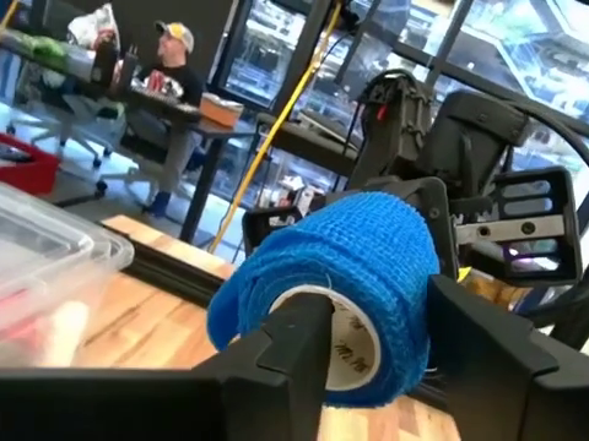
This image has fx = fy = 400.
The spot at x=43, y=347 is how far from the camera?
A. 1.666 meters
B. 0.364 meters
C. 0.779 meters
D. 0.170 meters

B

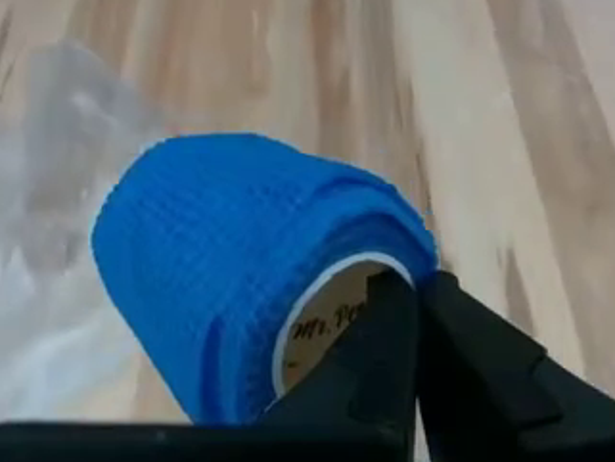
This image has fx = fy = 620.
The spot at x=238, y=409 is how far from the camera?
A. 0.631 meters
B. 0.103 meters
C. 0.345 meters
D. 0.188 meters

B

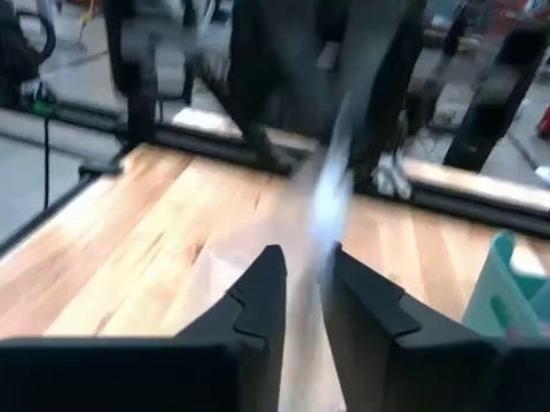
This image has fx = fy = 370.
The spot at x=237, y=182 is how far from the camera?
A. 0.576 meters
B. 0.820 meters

A

